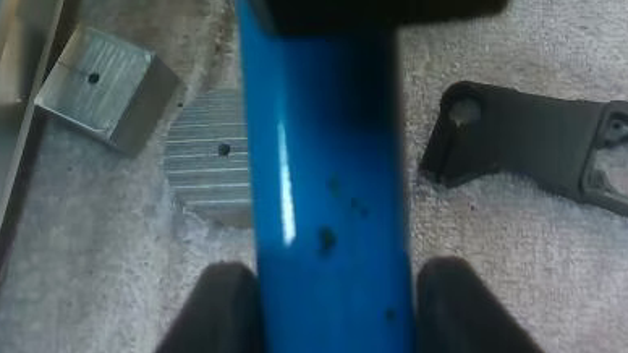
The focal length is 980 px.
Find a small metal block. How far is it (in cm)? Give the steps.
Pixel: (109, 88)
Edge pixels: (60, 58), (159, 116)
Apparent size = sqrt((159 - 60)**2 + (116 - 58)**2) = 115 px
Physical size ~ 4.7 cm
Depth = focal length * physical size / apparent size = 980 * 4.7 / 115 = 40.1 cm
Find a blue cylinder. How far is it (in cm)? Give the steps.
Pixel: (322, 96)
Edge pixels: (252, 205), (404, 193)
Apparent size = sqrt((404 - 252)**2 + (205 - 193)**2) = 152 px
Physical size ~ 1.4 cm
Depth = focal length * physical size / apparent size = 980 * 1.4 / 152 = 9.0 cm
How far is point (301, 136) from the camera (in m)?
0.09
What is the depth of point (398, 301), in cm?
9.2
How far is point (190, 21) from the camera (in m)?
0.43
